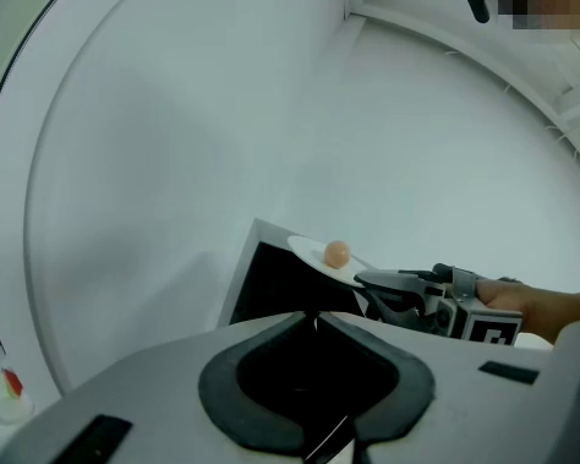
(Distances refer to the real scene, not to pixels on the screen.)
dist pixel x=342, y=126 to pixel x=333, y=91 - 26.2 centimetres
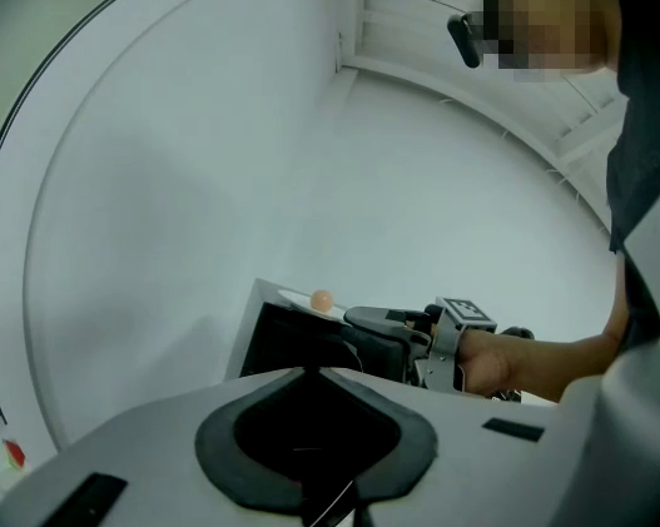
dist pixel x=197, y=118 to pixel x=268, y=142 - 40.6 centimetres
